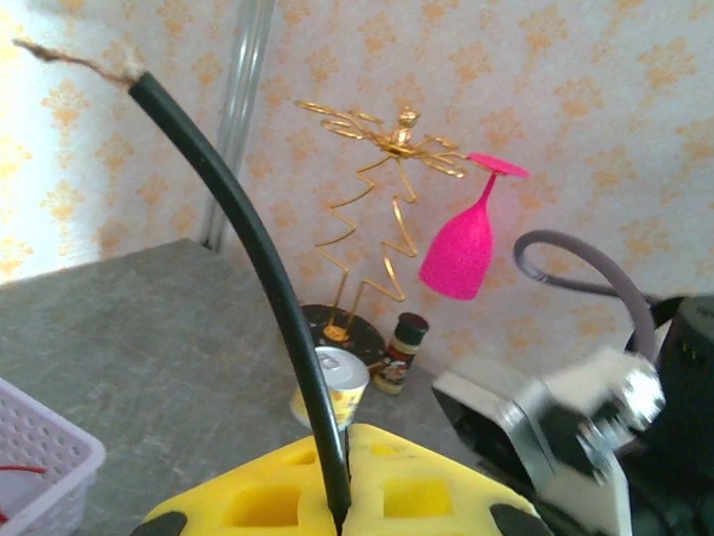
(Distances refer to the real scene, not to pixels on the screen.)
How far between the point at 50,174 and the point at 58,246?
0.10 metres

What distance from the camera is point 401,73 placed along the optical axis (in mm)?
665

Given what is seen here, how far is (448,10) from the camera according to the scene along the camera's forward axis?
619mm

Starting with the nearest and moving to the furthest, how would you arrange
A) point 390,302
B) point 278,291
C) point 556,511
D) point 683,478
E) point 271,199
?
point 278,291 → point 556,511 → point 683,478 → point 390,302 → point 271,199

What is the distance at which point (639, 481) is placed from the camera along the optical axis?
0.20 meters

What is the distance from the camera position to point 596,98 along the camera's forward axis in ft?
1.88

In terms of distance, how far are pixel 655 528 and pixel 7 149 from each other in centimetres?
64.9

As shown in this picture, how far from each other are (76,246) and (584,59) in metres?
0.70

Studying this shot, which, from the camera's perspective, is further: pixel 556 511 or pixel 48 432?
pixel 48 432

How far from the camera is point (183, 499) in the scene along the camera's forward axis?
0.212 feet

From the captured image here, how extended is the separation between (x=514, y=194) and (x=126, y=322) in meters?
0.53

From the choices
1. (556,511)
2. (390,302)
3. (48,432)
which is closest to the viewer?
(556,511)

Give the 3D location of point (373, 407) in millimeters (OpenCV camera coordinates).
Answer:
(20, 173, 585)

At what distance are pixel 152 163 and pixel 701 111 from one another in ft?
2.31

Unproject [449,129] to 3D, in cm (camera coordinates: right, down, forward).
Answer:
(12.6, -18.9, 65.6)

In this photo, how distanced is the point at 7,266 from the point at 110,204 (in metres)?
0.15

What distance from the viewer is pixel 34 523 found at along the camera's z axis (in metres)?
0.27

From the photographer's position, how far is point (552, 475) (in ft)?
0.55

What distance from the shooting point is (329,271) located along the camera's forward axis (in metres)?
0.80

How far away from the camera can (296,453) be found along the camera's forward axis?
7.9 centimetres

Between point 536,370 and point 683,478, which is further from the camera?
point 536,370

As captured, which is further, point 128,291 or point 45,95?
point 128,291

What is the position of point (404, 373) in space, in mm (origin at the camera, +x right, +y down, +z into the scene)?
(61, 135, 607)
